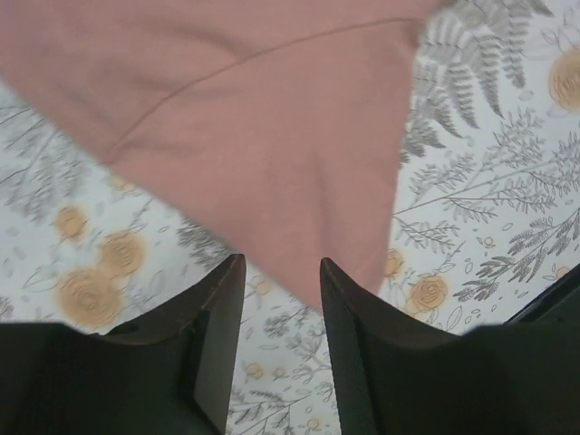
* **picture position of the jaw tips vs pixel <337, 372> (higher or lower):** higher
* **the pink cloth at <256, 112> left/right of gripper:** left
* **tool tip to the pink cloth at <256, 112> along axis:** 116 mm
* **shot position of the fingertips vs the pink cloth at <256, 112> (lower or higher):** lower
